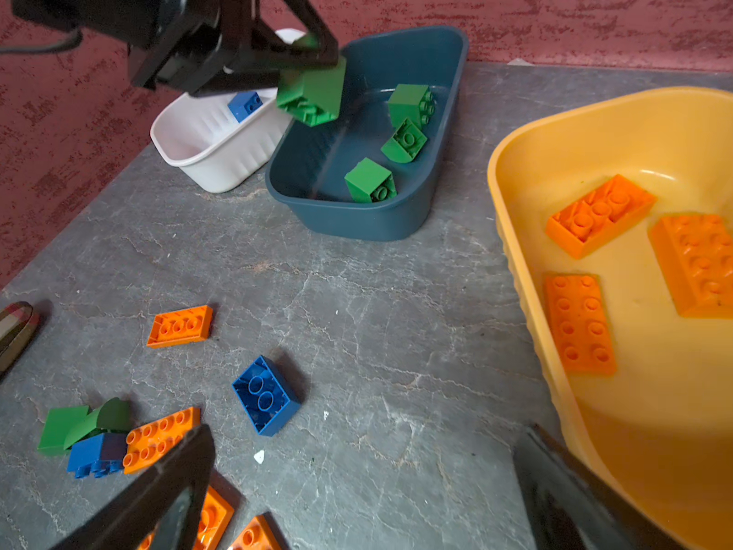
Q1. Horizontal alignment with the yellow tub at pixel (x=516, y=266) requires moving which way, left or right?
1: right
2: left
A1. 1

Q2. Camera view: the white tub at pixel (x=210, y=166) left or right of the gripper?
1: right
2: left
A2. 2

Q3. remaining gripper advance to the yellow tub at pixel (x=516, y=266)?
1: 15.8 cm
2: 10.3 cm
A3. 2

Q4. Going by the picture from the wrist, should the gripper shift up or shift down to point at the white tub at pixel (x=210, y=166)?
1: down
2: up
A4. 2

Q5. How far does the hand have to reach forward to get level with the white tub at pixel (x=210, y=166)?
1: 8.9 cm
2: 4.7 cm
3: 32.0 cm
4: 16.9 cm
A5. 3

